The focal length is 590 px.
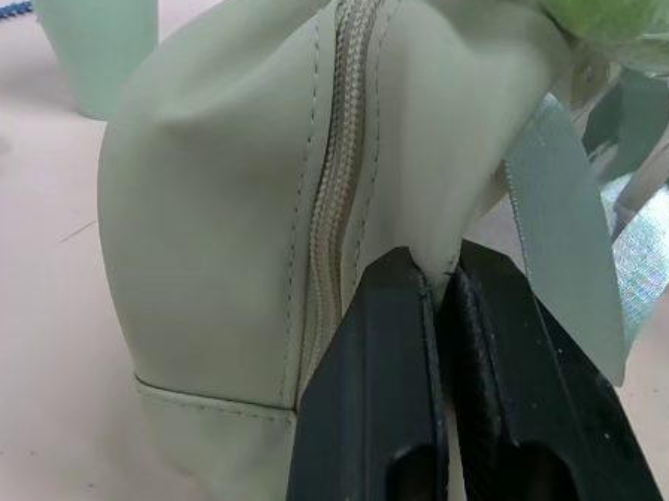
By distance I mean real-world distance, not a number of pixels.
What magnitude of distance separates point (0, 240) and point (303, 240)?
223 millimetres

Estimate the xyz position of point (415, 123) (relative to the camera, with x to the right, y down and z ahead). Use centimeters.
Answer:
(1.3, -2.1, 9.4)

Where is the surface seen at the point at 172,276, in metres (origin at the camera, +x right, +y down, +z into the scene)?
(-0.034, 0.005, 0.127)

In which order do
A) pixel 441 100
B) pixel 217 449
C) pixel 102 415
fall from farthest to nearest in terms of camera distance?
pixel 102 415 → pixel 217 449 → pixel 441 100

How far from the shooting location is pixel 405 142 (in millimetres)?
96

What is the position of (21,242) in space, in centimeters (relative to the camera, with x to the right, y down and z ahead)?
(-14.4, -0.4, 28.3)

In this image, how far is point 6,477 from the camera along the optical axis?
0.646 ft

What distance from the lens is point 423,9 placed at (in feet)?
0.32

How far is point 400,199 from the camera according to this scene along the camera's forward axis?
98 millimetres

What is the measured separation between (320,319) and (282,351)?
1.2cm

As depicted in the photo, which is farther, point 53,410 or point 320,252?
point 53,410

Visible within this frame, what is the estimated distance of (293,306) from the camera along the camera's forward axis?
0.398 ft

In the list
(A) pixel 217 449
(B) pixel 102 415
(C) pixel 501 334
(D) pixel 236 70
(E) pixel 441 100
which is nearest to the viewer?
(C) pixel 501 334

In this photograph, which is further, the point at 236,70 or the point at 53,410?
the point at 53,410

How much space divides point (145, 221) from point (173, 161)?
0.051 ft

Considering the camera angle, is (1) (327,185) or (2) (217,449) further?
(2) (217,449)

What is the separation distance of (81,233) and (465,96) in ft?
0.80

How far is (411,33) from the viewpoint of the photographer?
96 millimetres

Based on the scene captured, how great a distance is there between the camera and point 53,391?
222 millimetres

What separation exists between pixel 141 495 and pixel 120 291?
0.09m

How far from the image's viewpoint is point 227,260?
0.12 meters

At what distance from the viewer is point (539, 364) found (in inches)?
2.54

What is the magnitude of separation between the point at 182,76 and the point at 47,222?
0.21m
